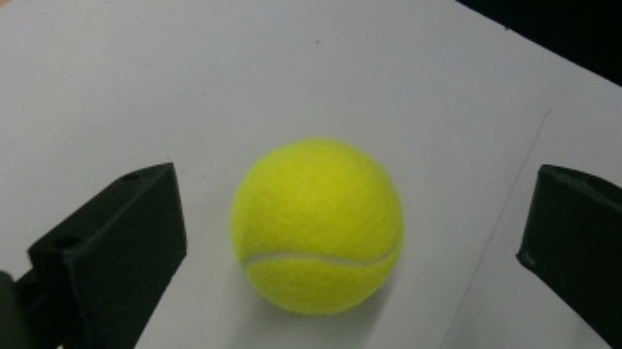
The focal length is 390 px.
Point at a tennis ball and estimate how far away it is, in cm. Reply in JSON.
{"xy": [317, 216], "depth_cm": 12.2}
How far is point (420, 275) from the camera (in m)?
0.19
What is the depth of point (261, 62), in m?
0.24
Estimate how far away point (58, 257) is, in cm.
6.1
